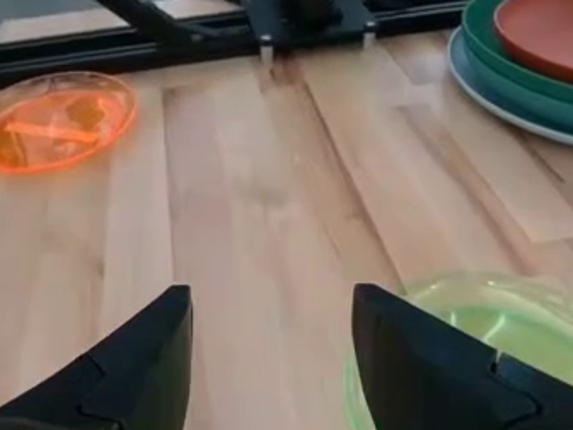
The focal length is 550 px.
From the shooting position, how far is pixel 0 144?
0.453 meters

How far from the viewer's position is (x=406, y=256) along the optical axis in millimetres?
357

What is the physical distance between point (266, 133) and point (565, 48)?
25.0cm

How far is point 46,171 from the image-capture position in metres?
0.427

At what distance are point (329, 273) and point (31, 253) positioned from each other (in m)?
0.201

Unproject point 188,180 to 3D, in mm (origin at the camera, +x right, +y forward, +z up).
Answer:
(-75, 417, 26)

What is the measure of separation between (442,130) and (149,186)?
9.28 inches

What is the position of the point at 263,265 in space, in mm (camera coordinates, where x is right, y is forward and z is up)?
(-16, 353, -32)

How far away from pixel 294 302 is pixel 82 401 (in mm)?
275

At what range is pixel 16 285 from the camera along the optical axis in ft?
1.119

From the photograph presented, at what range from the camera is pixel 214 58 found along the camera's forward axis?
552mm

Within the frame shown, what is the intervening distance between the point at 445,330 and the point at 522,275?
284 mm

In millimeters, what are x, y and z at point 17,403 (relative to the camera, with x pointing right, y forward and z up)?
(-29, 58, -21)

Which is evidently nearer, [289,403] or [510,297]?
[289,403]

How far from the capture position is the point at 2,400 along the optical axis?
28.3cm

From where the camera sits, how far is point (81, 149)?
44.5 centimetres

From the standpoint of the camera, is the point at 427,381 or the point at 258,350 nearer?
the point at 427,381

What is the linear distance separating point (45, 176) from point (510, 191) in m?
0.347

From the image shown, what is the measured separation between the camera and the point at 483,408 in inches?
2.65

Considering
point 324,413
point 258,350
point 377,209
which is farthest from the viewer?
point 377,209

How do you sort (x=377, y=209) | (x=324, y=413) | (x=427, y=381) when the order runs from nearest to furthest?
(x=427, y=381) < (x=324, y=413) < (x=377, y=209)

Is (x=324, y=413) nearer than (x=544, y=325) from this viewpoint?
Yes

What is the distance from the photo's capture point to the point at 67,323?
32.0 centimetres
